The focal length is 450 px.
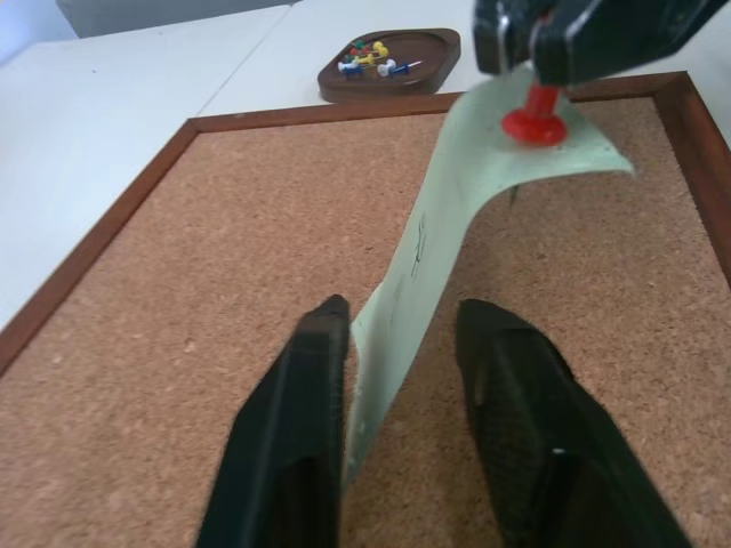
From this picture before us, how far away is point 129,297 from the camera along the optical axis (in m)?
0.192

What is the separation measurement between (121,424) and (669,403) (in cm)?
16.6

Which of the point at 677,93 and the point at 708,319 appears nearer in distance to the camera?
the point at 708,319

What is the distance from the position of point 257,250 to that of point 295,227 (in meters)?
0.020

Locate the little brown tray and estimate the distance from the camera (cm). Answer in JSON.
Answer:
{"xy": [394, 63], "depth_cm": 30.3}

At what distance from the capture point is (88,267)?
8.43 inches

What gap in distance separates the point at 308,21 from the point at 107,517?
17.39 inches

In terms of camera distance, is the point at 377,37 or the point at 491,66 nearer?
the point at 491,66

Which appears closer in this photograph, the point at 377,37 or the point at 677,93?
the point at 677,93

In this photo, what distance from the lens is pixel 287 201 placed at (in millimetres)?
217

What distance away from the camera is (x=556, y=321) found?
0.465ft

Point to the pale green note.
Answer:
[417,246]

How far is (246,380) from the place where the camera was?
0.493ft

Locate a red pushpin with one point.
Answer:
[535, 120]

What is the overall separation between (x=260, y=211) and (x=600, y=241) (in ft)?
0.478

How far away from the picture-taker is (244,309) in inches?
6.81

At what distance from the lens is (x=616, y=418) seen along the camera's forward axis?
118mm

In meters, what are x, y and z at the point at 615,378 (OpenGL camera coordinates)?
(0.070, -0.029, -0.125)

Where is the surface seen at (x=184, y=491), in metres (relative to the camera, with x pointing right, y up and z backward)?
(-0.052, -0.062, -0.129)

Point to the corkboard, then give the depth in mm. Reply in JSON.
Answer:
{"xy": [173, 308], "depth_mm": 182}

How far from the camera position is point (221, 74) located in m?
0.382
